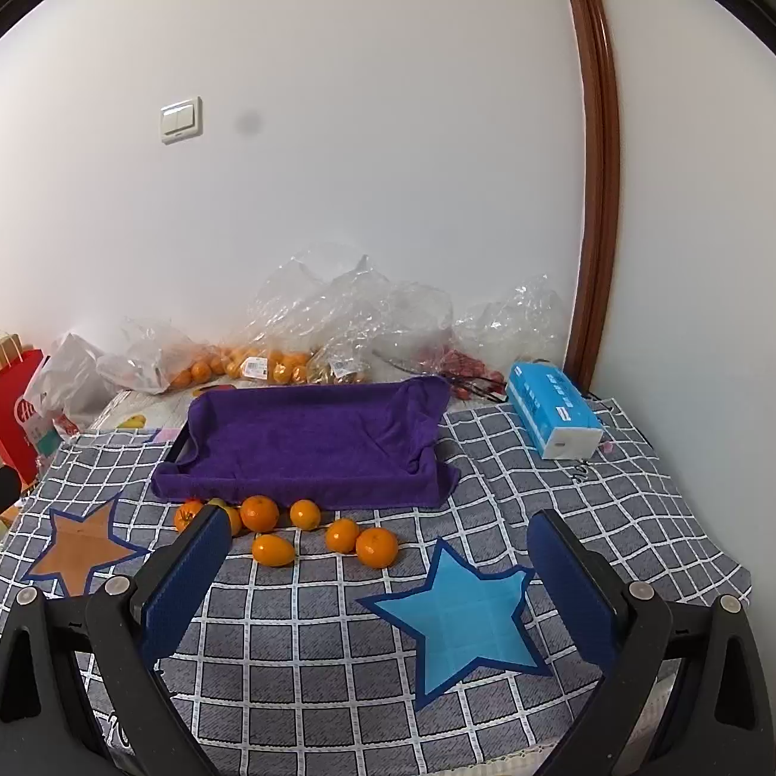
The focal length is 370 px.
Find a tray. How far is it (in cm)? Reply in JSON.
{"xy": [307, 442], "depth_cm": 48.3}
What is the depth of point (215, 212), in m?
0.564
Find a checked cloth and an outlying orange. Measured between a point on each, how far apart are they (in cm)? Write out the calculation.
Checked cloth: at (313, 645), depth ≈ 25.2 cm
Outlying orange: at (376, 547), depth ≈ 31.9 cm
Offset in the image plane ≈ 8.5 cm
Depth offset = 31.9 − 25.2 = 6.7 cm
Straight-line distance = √(offset in the image plane² + depth offset²) = √(8.5² + 6.7²) = 10.8 cm
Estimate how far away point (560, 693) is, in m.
0.200
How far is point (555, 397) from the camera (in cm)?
45.0
